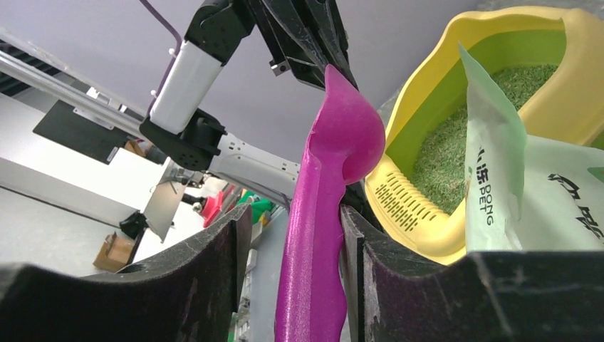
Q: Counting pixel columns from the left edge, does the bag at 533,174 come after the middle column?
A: yes
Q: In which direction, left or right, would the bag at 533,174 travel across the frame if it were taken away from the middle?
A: right
